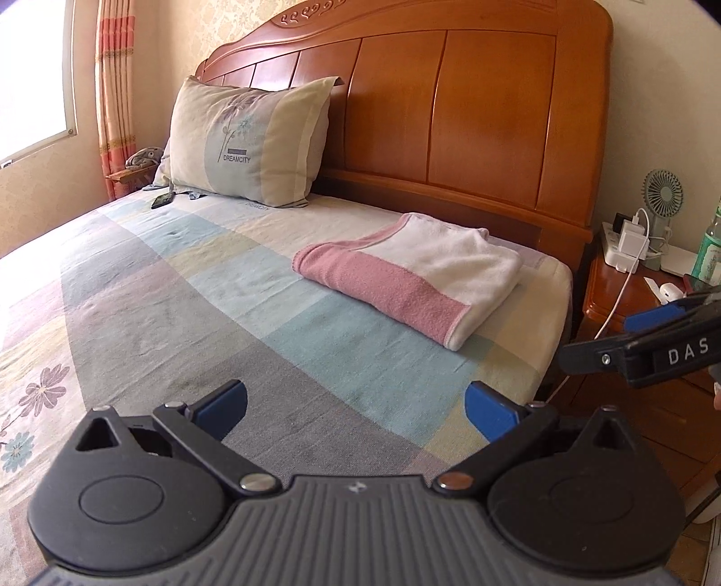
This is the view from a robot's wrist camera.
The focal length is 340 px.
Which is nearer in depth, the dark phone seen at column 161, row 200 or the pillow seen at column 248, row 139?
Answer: pillow
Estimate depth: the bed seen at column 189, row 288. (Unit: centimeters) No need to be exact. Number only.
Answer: 51
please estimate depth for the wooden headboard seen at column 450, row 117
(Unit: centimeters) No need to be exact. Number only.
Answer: 68
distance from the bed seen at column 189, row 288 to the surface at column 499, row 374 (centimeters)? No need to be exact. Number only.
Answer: 47
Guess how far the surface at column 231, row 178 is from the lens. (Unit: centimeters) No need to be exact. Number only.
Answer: 89
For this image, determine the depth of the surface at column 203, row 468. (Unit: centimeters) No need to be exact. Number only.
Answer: 7
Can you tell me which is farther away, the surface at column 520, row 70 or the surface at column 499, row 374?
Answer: surface at column 520, row 70
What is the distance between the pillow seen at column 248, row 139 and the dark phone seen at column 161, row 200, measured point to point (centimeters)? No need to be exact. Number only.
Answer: 48
